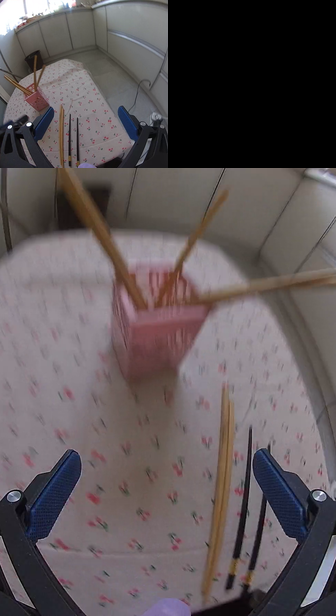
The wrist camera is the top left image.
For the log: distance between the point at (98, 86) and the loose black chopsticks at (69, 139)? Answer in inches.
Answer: ~22.1 in
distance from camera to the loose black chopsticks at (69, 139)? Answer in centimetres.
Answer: I'd estimate 21.4 cm.
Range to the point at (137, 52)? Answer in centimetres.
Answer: I'd say 49.2 cm.
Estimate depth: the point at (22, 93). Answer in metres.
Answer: Around 0.410 m.
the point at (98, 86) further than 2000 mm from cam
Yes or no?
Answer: No
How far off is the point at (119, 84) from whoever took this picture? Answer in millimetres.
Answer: 688 mm or so.
